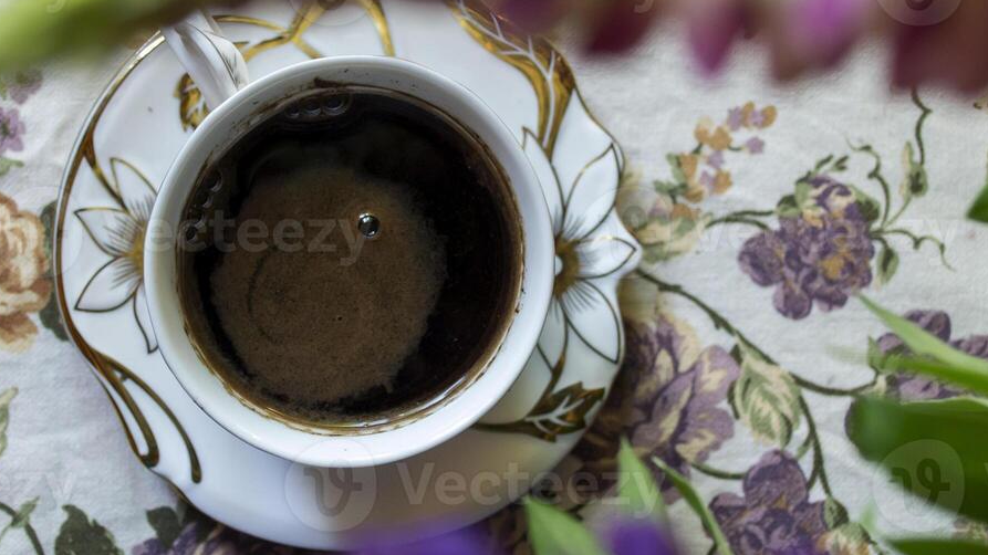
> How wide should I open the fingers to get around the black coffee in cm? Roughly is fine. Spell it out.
Seven centimetres
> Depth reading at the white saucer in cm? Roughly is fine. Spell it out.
Thirty-nine centimetres
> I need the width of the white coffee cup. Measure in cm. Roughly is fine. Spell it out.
Nine centimetres
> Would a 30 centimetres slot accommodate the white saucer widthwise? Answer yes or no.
Yes
